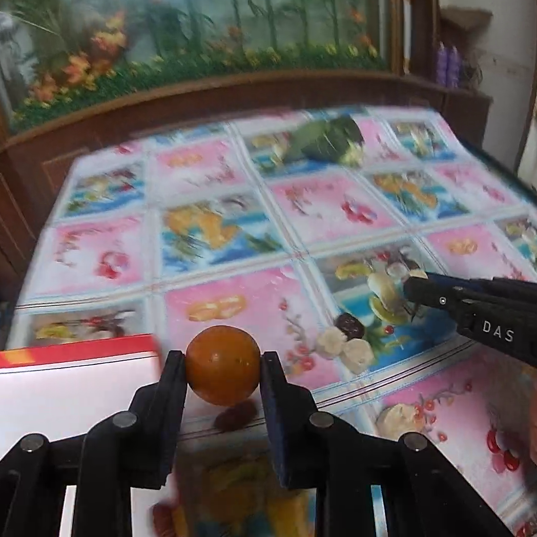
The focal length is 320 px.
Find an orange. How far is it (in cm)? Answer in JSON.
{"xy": [222, 357], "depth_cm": 11.2}
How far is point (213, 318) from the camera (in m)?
0.271
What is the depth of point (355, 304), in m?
0.262
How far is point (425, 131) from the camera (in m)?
0.491
